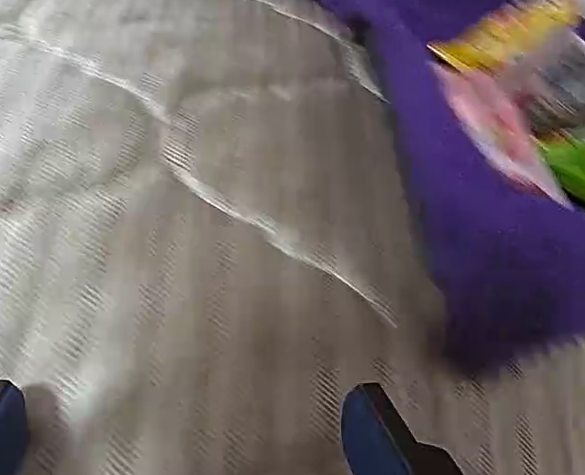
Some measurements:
Question: Of pixel <190, 435> and pixel <488, 64>, which has the smaller depth?
Answer: pixel <190, 435>

Question: What distance is pixel <288, 107> from the camera at? Round it.
Answer: roughly 8 in

Question: Judging by depth only, is pixel <577, 420> nearer to the viewer than pixel <528, 123>? (yes/no)
Answer: yes

Question: Measured from the camera, is pixel <47, 192> farther than pixel <16, 369>? (yes/no)
Answer: yes

